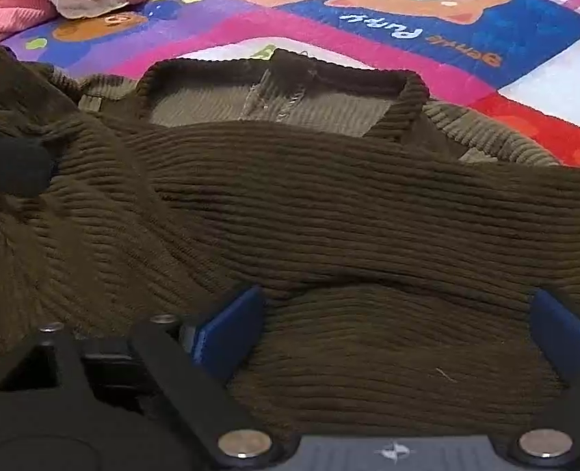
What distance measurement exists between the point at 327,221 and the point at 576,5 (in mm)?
369

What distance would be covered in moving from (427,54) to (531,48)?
3.25 inches

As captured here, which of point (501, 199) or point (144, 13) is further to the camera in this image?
point (144, 13)

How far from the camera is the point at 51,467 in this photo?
0.185 feet

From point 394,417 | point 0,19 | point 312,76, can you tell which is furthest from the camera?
point 0,19

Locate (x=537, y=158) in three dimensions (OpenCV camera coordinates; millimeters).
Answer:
(91, -28, 173)

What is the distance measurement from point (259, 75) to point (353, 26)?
0.399ft

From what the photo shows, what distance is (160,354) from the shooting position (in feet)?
0.29

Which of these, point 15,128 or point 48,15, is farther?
point 48,15

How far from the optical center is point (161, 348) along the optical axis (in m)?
0.09

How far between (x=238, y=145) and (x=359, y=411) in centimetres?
10.2

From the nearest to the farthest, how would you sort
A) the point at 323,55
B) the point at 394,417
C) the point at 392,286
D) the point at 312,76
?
the point at 394,417, the point at 392,286, the point at 312,76, the point at 323,55

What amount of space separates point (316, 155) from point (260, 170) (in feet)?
0.07

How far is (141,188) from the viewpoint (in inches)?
7.16

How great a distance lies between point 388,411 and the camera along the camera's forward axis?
0.13m

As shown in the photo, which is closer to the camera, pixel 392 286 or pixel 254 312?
pixel 254 312

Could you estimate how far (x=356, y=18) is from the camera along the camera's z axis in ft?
1.12

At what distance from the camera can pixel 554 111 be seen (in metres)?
0.24

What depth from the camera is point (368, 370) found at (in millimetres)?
134

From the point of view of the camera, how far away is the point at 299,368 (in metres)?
0.13

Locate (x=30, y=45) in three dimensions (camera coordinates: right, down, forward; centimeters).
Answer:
(-21.1, -13.7, 34.4)

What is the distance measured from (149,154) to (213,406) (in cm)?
14.2

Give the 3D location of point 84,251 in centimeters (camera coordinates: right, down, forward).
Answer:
(-7.1, 0.7, 16.6)
